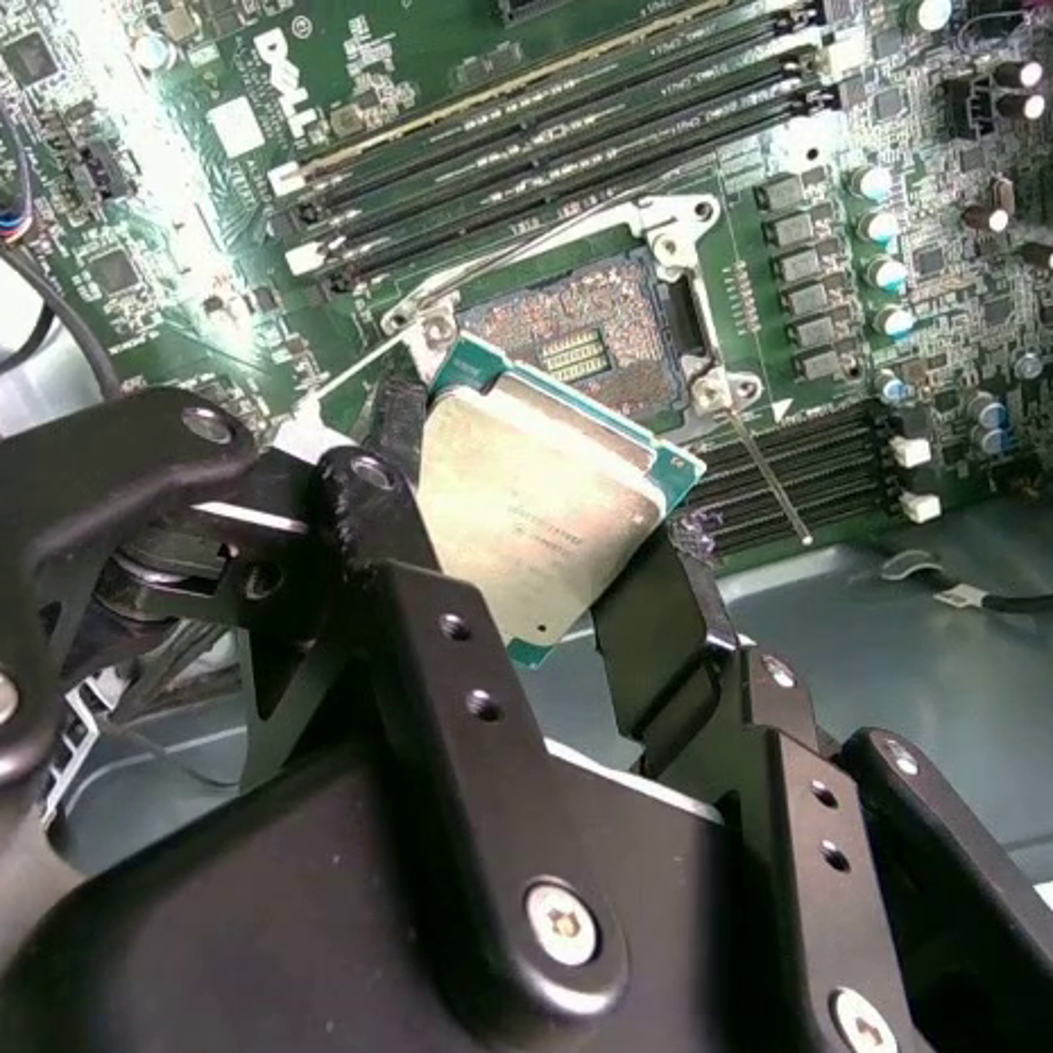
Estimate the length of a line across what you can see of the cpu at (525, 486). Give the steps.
True size ≈ 4.3 cm
Opposite edges: (428, 401), (621, 570)
Apparent size = √((621 - 428)² + (570 - 401)²) = 257 px
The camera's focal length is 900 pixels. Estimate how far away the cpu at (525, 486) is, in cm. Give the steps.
Distance from the camera = focal length · true size / apparent size = 900 · 4.3 / 257 = 15.1 cm
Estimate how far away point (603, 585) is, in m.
0.154
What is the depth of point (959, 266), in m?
0.258
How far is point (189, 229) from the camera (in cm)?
26.3
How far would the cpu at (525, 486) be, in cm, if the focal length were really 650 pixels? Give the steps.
Distance from the camera = focal length · true size / apparent size = 650 · 4.3 / 257 = 10.9 cm
